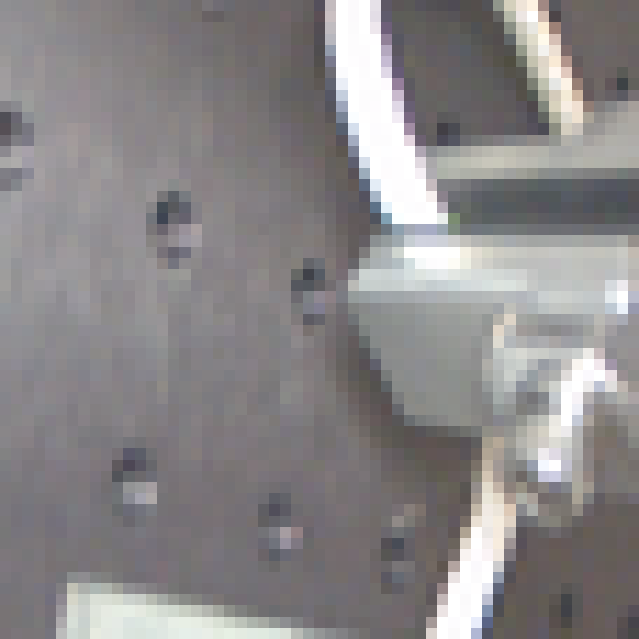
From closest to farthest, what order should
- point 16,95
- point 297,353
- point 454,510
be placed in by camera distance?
1. point 16,95
2. point 297,353
3. point 454,510

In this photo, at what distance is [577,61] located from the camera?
8.17 inches

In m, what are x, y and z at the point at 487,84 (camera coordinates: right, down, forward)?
(0.027, -0.028, 0.189)

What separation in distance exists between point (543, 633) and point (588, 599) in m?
0.014

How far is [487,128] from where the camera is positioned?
7.46 inches

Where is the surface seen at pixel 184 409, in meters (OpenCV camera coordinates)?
(-0.017, 0.008, 0.148)

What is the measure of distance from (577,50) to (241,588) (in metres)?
0.099

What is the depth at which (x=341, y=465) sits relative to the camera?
0.548 feet

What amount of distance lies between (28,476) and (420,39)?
81mm

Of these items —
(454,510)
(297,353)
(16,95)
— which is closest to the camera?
(16,95)

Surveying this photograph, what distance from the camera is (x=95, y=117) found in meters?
0.139

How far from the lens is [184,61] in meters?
0.148

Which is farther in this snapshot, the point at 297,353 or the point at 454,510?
the point at 454,510

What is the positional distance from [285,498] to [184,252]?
3.0 cm

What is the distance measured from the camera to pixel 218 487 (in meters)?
0.152

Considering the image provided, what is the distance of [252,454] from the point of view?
0.511 feet

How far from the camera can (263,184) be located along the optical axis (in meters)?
0.157

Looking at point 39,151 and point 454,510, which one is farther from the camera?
point 454,510

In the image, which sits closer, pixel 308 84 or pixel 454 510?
pixel 308 84

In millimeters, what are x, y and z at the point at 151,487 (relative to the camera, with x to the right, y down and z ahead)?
(-21, 16, 145)

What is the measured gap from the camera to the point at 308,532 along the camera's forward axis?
163 millimetres
